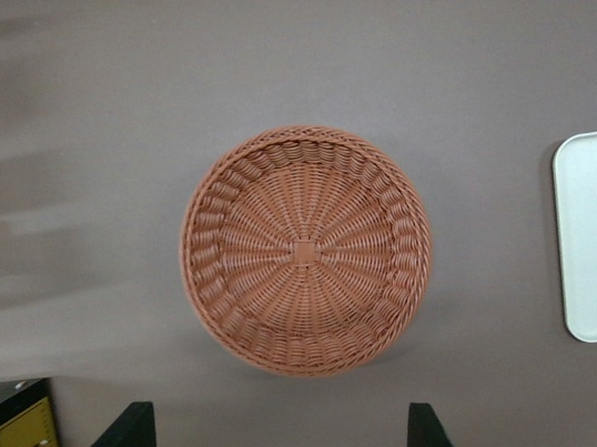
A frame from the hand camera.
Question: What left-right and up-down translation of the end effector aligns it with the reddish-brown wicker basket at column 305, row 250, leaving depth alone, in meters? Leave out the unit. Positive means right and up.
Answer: [0.000, 0.016]

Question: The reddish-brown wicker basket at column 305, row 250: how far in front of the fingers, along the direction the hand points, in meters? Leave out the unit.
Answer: 0.385

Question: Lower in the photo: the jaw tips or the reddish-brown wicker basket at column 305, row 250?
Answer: the jaw tips

